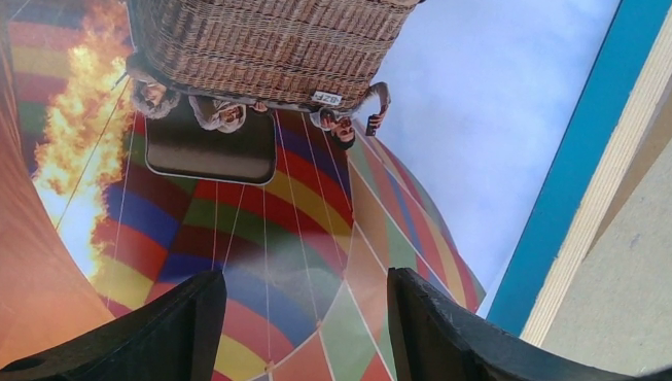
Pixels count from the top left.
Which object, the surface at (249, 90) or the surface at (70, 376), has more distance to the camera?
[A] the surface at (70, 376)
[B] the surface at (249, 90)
[B]

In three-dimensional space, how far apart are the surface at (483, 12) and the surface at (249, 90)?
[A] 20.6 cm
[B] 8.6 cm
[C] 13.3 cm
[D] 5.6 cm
[B]

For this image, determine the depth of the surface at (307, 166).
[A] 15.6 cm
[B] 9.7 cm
[A]

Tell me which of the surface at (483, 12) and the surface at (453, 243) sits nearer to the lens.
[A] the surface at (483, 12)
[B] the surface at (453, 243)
[A]

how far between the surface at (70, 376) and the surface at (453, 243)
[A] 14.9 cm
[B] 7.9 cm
[A]

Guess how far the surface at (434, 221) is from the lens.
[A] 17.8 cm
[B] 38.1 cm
[A]

